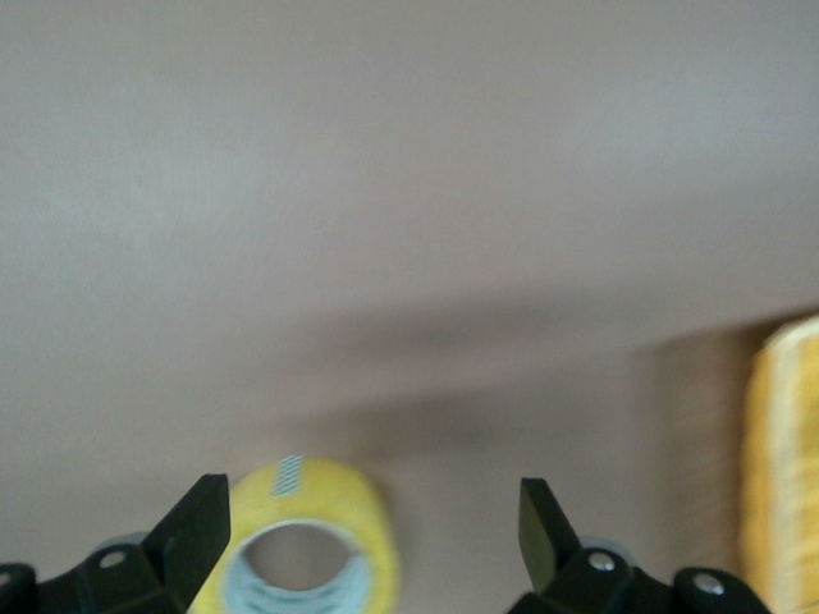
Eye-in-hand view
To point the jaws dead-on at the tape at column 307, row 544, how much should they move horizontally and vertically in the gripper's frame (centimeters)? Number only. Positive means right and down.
-5.6, 11.0

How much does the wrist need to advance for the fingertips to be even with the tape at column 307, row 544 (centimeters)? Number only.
14.4

